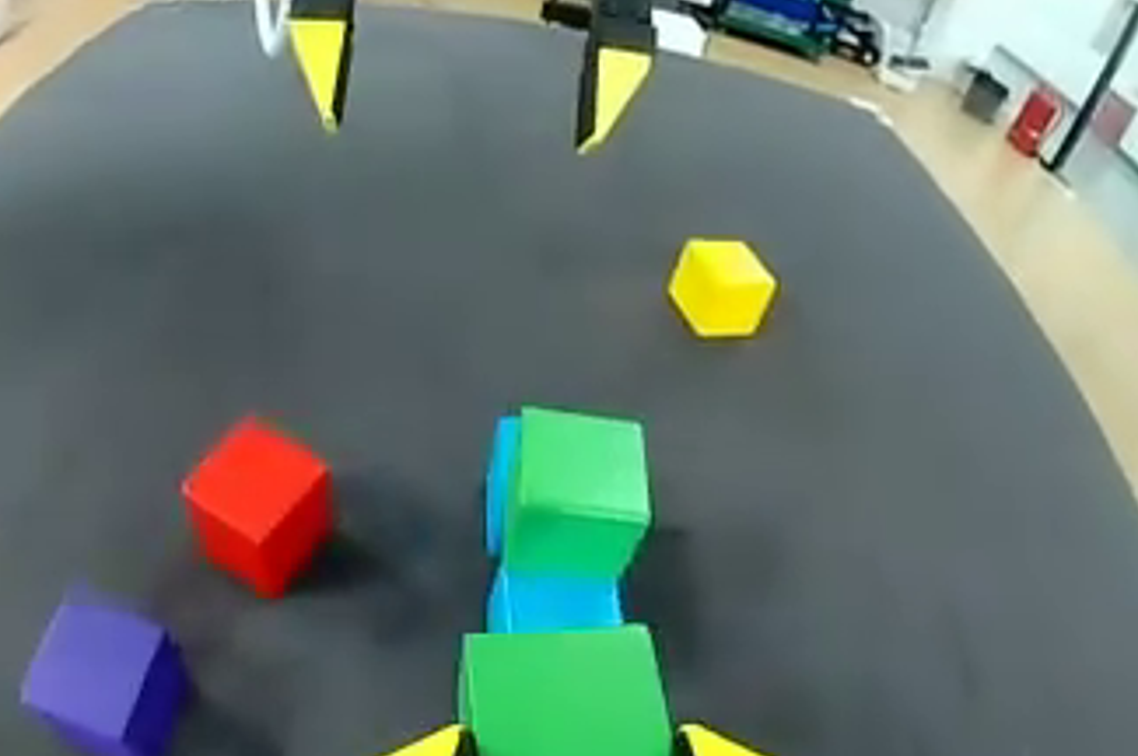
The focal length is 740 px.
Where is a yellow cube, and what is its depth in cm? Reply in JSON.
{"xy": [723, 285], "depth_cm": 29.2}
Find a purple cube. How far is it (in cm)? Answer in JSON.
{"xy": [106, 684], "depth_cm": 13.4}
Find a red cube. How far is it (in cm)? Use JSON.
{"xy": [264, 495], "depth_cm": 17.7}
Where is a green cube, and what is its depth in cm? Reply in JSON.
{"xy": [565, 712], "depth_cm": 10.4}
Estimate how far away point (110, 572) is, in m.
0.18
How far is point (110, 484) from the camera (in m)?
0.20
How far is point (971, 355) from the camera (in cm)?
36.8
